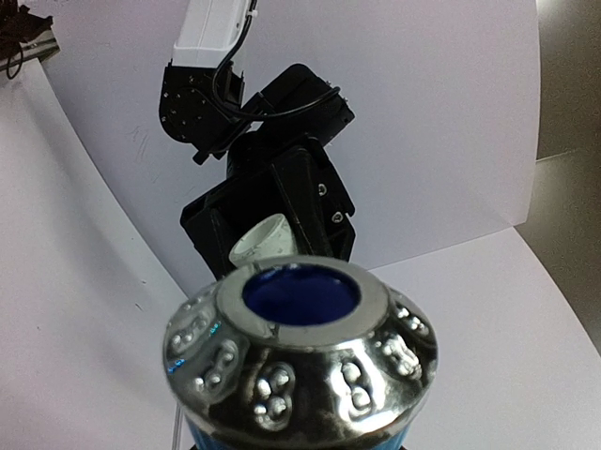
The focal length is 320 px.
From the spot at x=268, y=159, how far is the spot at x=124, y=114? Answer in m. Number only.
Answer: 0.498
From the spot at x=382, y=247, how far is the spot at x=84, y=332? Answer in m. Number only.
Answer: 0.671
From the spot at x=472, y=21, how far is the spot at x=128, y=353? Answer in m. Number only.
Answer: 0.901
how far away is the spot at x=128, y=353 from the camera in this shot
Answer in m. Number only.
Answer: 0.522
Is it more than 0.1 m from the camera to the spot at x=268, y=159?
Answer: yes
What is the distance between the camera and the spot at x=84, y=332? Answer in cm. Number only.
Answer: 43.3
